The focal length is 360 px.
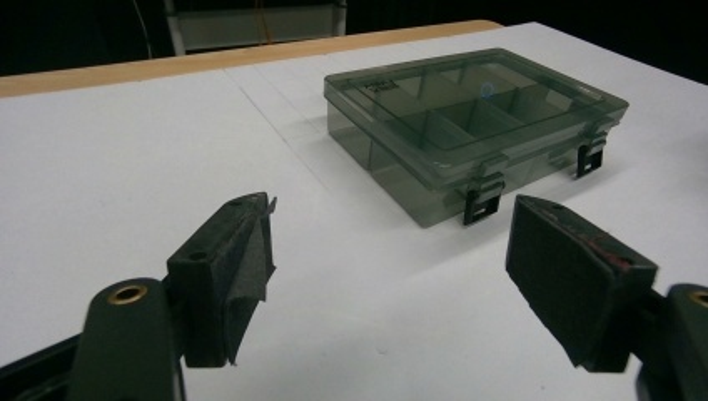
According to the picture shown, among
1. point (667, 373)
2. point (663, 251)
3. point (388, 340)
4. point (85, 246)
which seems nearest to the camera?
point (667, 373)

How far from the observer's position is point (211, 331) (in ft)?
0.229

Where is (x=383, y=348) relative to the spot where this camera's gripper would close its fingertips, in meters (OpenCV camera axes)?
(0.003, 0.060, 0.053)

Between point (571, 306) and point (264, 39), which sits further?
point (264, 39)

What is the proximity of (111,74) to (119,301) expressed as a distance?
1.391 feet

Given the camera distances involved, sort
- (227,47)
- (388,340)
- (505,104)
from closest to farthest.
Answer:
(388,340) < (505,104) < (227,47)

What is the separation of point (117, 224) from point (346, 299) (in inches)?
5.50

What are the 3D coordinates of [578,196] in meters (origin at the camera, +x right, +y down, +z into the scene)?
(0.164, -0.004, 0.264)

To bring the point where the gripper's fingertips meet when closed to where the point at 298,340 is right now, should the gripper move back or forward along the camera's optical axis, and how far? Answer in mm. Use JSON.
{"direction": "forward", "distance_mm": 52}

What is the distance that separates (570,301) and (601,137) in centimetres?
24.7

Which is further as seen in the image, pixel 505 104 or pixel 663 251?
pixel 505 104

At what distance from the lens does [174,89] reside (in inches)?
13.23

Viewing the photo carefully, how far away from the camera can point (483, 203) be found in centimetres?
22.5

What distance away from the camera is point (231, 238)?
0.075 metres

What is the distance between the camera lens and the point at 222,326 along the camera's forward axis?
0.071 metres

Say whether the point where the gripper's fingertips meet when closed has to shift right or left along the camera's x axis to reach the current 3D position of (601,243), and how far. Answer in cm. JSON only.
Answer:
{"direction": "right", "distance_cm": 4.0}

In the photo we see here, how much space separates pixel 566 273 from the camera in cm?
7.7

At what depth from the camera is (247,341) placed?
0.535 feet

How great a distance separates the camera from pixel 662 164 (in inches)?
12.14

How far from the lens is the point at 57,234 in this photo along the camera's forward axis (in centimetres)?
19.9

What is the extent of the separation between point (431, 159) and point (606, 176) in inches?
7.20

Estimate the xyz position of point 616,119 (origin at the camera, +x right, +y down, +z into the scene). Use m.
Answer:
(0.201, -0.063, 0.276)

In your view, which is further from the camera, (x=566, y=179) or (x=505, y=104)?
(x=505, y=104)

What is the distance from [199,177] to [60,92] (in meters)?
0.187

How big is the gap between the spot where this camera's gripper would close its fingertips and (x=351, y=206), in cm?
12.3

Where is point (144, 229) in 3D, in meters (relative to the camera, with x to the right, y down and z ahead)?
(-0.120, 0.016, 0.206)

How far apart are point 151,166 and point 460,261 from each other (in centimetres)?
21.3
